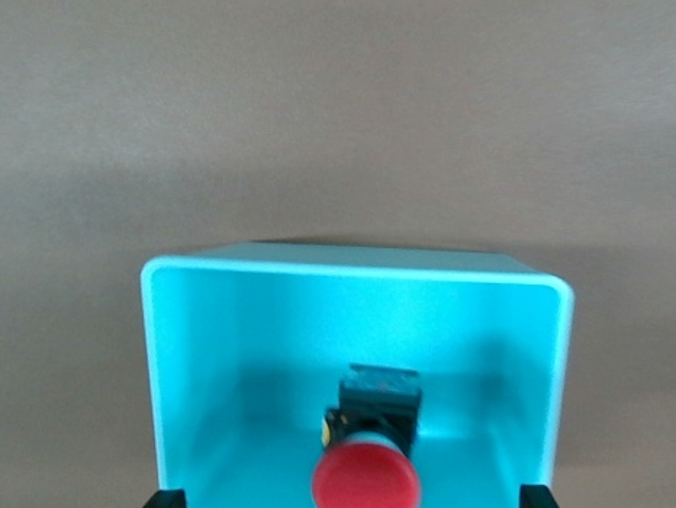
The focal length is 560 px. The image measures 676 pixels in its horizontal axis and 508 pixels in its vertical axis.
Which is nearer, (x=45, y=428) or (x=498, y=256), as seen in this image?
(x=498, y=256)

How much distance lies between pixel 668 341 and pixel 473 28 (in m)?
0.16

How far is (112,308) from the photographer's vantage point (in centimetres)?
27.5

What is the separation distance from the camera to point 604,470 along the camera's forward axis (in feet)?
0.84

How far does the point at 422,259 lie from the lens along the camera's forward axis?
221 millimetres

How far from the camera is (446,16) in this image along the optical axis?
229 mm

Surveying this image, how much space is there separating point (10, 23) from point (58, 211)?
0.08m

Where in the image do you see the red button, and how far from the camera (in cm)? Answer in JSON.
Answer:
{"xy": [366, 486], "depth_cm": 19.3}

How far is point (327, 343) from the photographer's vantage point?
26.3 centimetres

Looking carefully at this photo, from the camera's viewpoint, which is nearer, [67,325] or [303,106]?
[303,106]

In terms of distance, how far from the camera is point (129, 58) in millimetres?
251

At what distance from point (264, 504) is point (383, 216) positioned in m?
0.13

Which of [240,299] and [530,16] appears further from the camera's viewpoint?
[240,299]

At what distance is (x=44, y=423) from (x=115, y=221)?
11.4 cm

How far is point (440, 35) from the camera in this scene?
231 millimetres

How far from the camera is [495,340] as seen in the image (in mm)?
251

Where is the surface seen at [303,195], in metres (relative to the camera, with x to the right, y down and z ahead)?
(-0.014, -0.025, 0.252)

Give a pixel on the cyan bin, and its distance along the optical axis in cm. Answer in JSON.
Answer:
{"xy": [359, 270], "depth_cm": 19.5}

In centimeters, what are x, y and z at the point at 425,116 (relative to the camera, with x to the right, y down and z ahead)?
(3.7, -5.7, 23.8)
